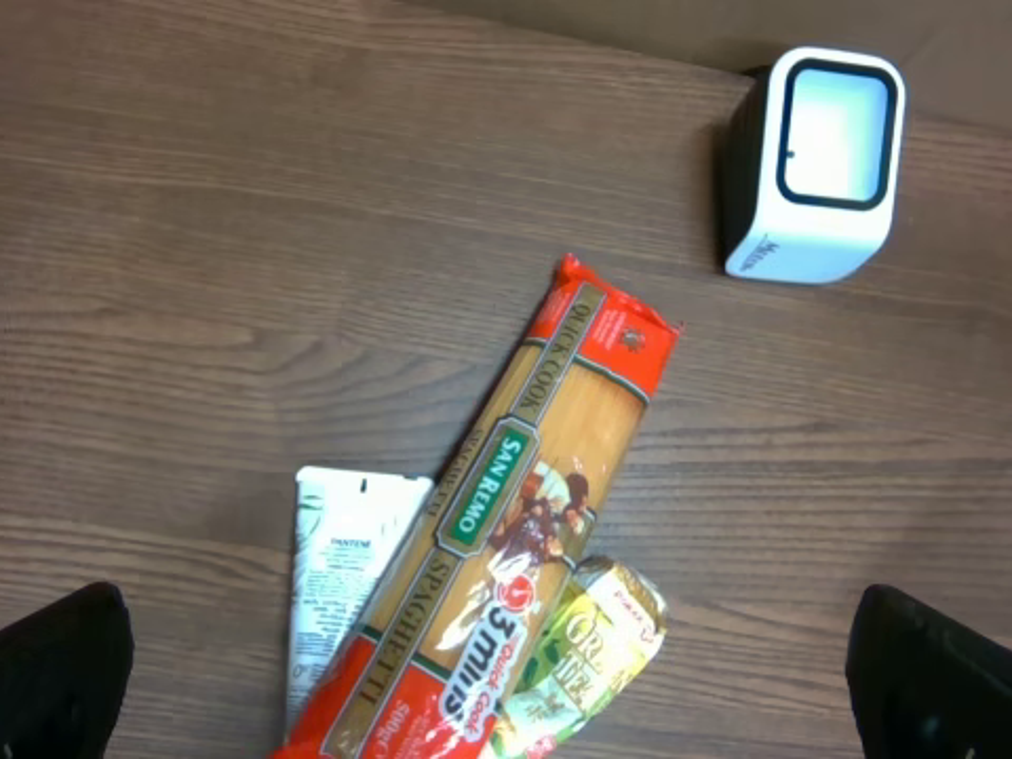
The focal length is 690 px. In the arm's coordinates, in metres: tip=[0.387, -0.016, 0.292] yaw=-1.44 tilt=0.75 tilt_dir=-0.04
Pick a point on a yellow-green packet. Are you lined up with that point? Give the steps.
Yellow-green packet: at (599, 641)
Spot straight below the gripper: (395, 589)
Gap right in the image ≈ 0.104 m
Gap up in the image ≈ -0.025 m
Image right, in the arm's axes = (cos(yaw), sin(yaw)) = (cos(-1.44), sin(-1.44)) = (0.130, -0.991)
Image up, in the arm's axes = (-sin(yaw), cos(yaw)) = (0.991, 0.130)
Move = gap right * image right + gap up * image up = 0.104 * (0.130, -0.991) + (-0.025) * (0.991, 0.130) = (-0.011, -0.106) m
New position = tip + move = (0.387, -0.016) + (-0.011, -0.106) = (0.376, -0.122) m
Length of the move = sqrt((-0.011)^2 + (-0.106)^2) = 0.107 m
Lined up (within 0.02 m)? 0.107 >= 0.02, so no
